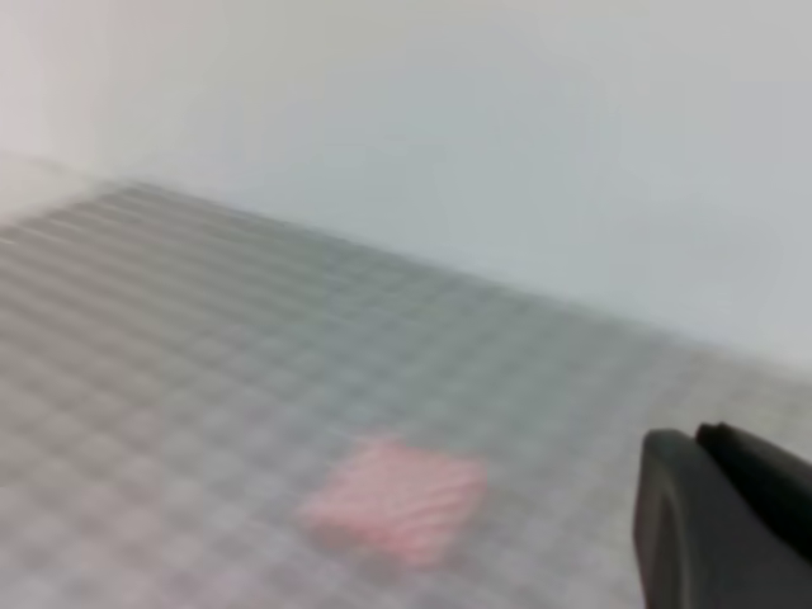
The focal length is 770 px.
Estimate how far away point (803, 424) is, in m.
0.697
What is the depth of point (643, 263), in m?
0.785
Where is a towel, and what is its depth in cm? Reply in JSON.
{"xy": [396, 497], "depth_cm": 58.6}
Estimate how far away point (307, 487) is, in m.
0.592
